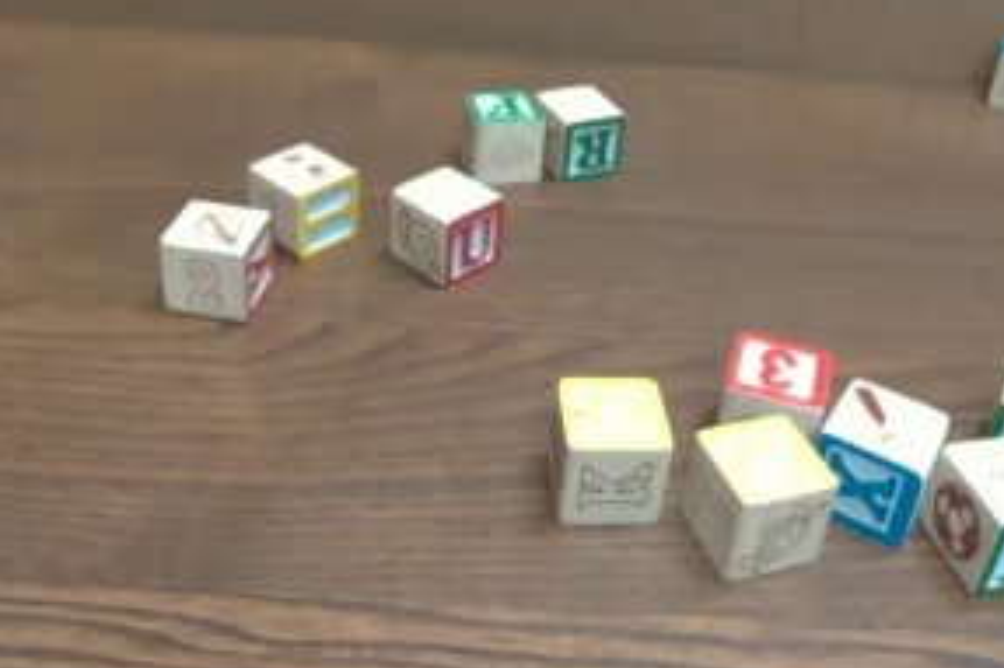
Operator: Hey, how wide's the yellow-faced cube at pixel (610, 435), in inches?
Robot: Roughly 1.3 in.
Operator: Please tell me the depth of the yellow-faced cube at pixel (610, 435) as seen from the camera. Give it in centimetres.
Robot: Maybe 31.7 cm.
